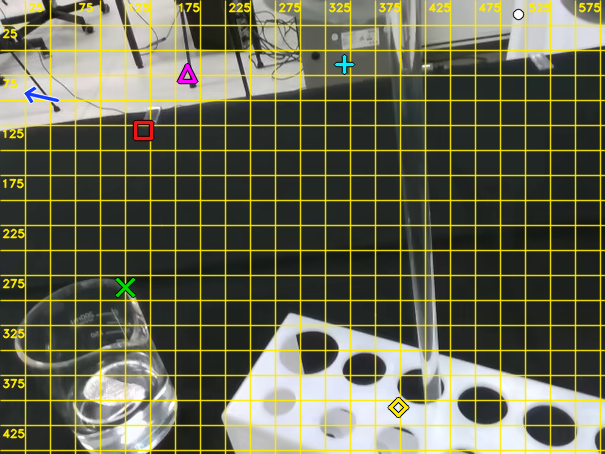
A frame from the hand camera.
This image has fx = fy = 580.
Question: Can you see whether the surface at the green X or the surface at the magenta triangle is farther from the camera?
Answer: The surface at the magenta triangle is further.

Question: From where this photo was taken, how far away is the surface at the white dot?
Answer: Roughly 155.3 centimetres.

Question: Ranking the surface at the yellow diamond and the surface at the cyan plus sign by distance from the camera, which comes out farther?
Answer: The surface at the cyan plus sign is further.

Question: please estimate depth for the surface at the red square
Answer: Depth: 73.1 centimetres.

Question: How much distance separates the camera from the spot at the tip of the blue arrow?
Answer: The camera is 289.3 centimetres from the spot at the tip of the blue arrow.

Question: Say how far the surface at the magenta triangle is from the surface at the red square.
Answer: That's roughly 221.9 centimetres.

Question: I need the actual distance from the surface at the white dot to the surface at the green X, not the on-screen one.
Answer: roughly 151.1 centimetres

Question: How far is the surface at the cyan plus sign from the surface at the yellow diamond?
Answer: Just about 205.3 centimetres.

